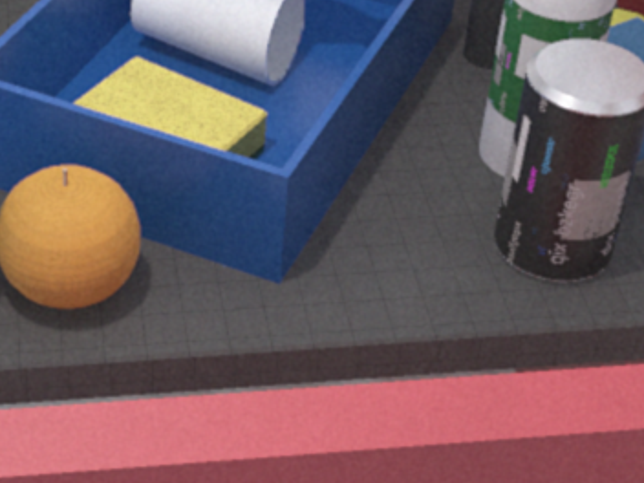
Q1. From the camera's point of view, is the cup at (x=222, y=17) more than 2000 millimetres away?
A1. No.

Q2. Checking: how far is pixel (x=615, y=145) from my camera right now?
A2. Roughly 767 millimetres.

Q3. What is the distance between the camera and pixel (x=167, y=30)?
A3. Roughly 936 millimetres.

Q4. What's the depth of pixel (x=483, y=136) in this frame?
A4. Roughly 905 millimetres.

